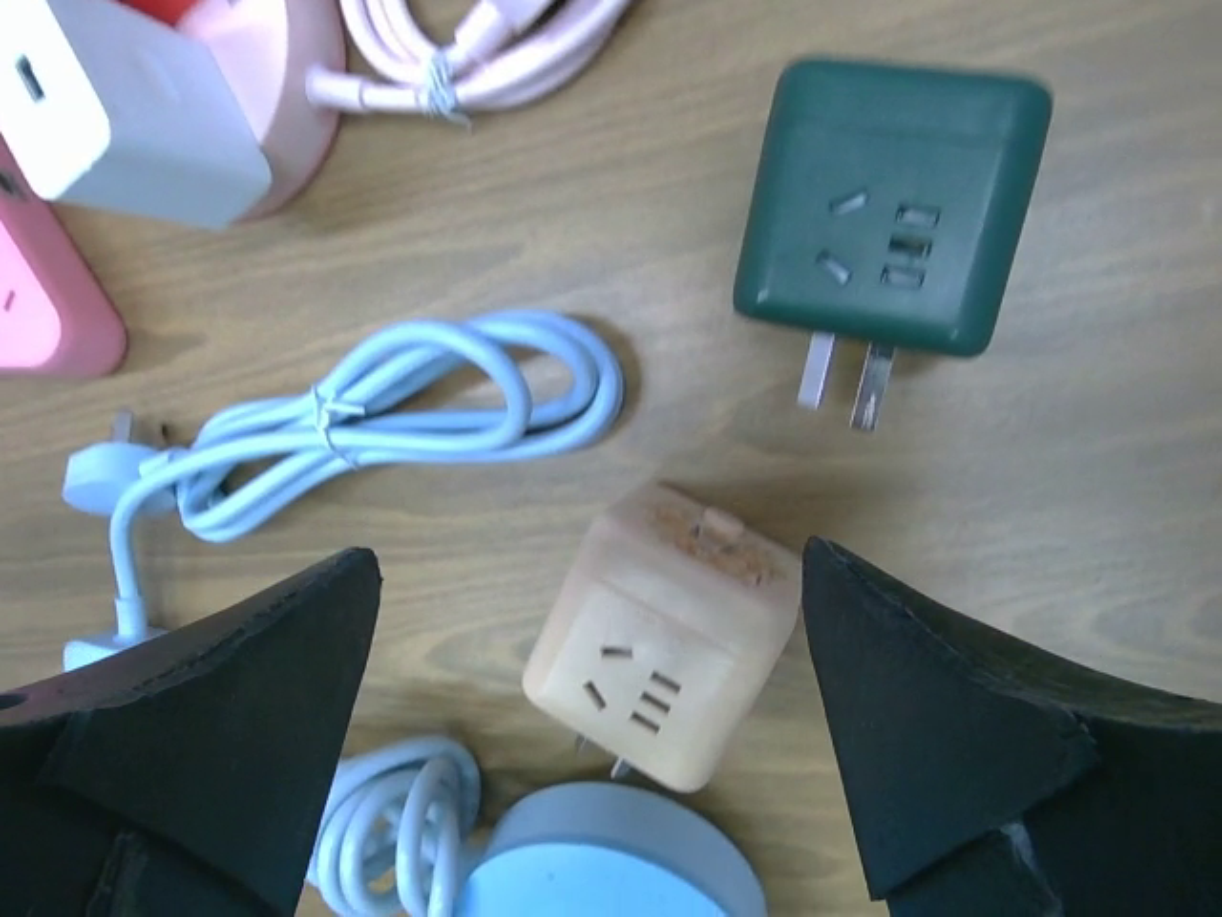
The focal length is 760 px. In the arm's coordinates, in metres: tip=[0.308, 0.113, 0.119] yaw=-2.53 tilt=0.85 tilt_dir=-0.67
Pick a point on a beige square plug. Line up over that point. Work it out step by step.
Beige square plug: pixel (669, 629)
Where the gripper would land: (640, 532)
Offset right in the image ≈ 0.008 m
Offset up in the image ≈ -0.022 m
Image right, in the arm's axes = (cos(yaw), sin(yaw)) = (cos(-2.53), sin(-2.53)) = (-0.819, -0.574)
Image up, in the arm's axes = (-sin(yaw), cos(yaw)) = (0.574, -0.819)
Move = offset right · image right + offset up · image up = 0.008 · (-0.819, -0.574) + (-0.022) · (0.574, -0.819) = (-0.019, 0.013) m
Goal = tip + move = (0.308, 0.113) + (-0.019, 0.013) = (0.289, 0.126) m
Distance to move = √((-0.019)² + 0.013²) = 0.023 m
Already lined up (within 0.02 m)? 0.023 ≥ 0.02, so no
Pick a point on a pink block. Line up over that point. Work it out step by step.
Pink block: pixel (62, 329)
Where the gripper would land: (640, 532)
Offset right in the image ≈ -0.222 m
Offset up in the image ≈ 0.061 m
Image right, in the arm's axes = (cos(yaw), sin(yaw)) = (cos(-2.53), sin(-2.53)) = (-0.819, -0.574)
Image up, in the arm's axes = (-sin(yaw), cos(yaw)) = (0.574, -0.819)
Move = offset right · image right + offset up · image up = -0.222 · (-0.819, -0.574) + 0.061 · (0.574, -0.819) = (0.217, 0.077) m
Goal = tip + move = (0.308, 0.113) + (0.217, 0.077) = (0.525, 0.190) m
Distance to move = √(0.217² + 0.077²) = 0.230 m
Already lined up (within 0.02 m)? 0.230 ≥ 0.02, so no
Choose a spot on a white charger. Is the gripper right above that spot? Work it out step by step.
White charger: pixel (121, 113)
Where the gripper would land: (640, 532)
Offset right in the image ≈ -0.125 m
Offset up in the image ≈ 0.104 m
Image right, in the arm's axes = (cos(yaw), sin(yaw)) = (cos(-2.53), sin(-2.53)) = (-0.819, -0.574)
Image up, in the arm's axes = (-sin(yaw), cos(yaw)) = (0.574, -0.819)
Move = offset right · image right + offset up · image up = -0.125 · (-0.819, -0.574) + 0.104 · (0.574, -0.819) = (0.162, -0.013) m
Goal = tip + move = (0.308, 0.113) + (0.162, -0.013) = (0.470, 0.100) m
Distance to move = √(0.162² + (-0.013)²) = 0.163 m
Lined up (within 0.02 m)? 0.163 ≥ 0.02, so no
